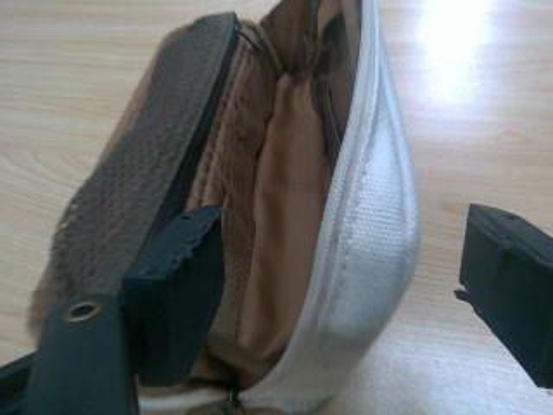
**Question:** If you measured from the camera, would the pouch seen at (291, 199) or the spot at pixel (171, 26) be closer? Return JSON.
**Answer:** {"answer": "pouch seen at (291, 199)"}

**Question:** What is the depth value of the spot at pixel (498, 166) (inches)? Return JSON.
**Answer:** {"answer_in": 7.8}

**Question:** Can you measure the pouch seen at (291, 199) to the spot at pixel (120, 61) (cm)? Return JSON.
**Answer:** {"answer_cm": 22.1}

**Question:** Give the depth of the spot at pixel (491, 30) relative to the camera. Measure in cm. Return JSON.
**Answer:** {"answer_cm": 27.7}

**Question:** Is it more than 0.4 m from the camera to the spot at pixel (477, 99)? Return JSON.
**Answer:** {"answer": false}

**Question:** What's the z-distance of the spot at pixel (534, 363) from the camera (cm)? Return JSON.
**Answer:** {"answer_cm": 6.7}

